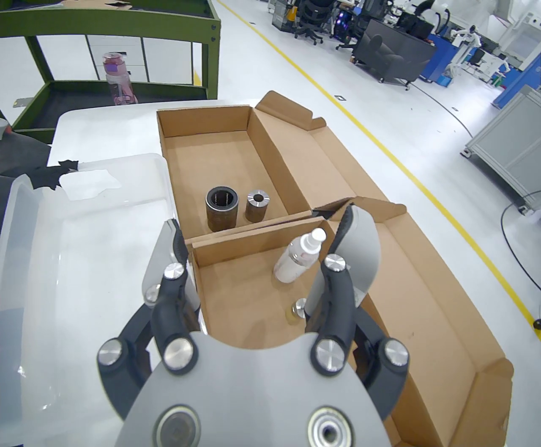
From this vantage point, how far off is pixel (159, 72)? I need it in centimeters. 167.3 centimeters.
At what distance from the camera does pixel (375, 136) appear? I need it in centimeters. 191.5 centimeters or so.
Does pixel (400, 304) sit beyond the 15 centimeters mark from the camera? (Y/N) Y
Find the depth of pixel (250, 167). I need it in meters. About 0.460 meters.
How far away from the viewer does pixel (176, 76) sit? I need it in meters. Around 1.748 meters.
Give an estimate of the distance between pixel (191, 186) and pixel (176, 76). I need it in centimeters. Approximately 189.5 centimeters.
